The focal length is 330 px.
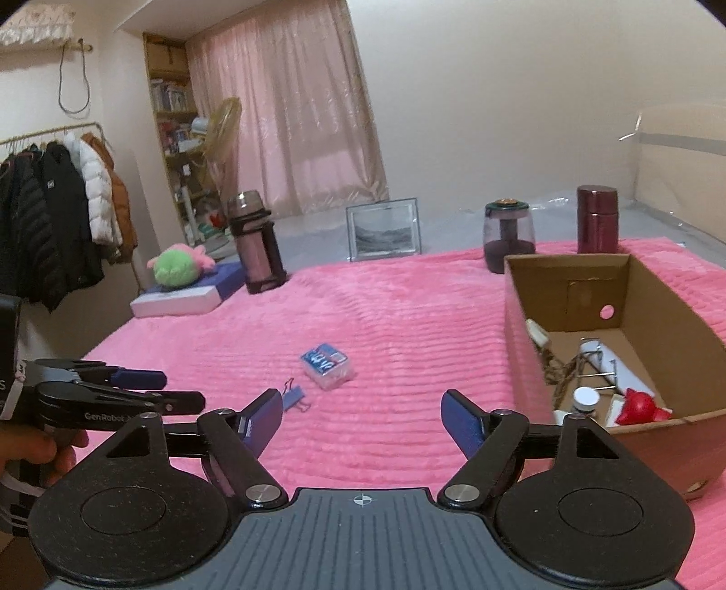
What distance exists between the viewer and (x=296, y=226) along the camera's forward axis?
1915 millimetres

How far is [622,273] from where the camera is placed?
39.8 centimetres

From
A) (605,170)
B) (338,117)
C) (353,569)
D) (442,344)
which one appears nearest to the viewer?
(353,569)

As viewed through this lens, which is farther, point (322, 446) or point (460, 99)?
point (460, 99)

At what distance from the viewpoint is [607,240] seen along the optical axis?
625 millimetres

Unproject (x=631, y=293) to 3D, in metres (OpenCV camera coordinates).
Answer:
(0.408, -0.029, 0.391)

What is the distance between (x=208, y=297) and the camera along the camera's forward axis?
871 mm

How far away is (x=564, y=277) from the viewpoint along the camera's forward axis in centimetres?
43.1

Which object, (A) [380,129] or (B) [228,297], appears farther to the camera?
(A) [380,129]

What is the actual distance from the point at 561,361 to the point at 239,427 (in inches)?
17.80

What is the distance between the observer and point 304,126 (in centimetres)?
205.6

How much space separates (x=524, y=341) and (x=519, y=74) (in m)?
1.426

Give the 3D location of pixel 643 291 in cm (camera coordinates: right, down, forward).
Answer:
(39.6, -3.1, 35.4)

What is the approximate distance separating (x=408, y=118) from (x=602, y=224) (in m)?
0.989

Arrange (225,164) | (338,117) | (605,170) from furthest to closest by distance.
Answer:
(225,164)
(338,117)
(605,170)

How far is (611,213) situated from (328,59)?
2.064 metres

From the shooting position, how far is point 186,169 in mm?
1731

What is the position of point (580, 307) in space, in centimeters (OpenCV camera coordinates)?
(33.7, -0.9, 44.4)

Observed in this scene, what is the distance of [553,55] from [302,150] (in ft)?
5.573

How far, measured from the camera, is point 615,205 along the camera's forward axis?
591 mm

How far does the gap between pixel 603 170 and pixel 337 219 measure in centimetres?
141.8

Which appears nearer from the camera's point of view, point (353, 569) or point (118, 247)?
point (353, 569)

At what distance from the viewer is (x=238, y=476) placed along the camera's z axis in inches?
2.40
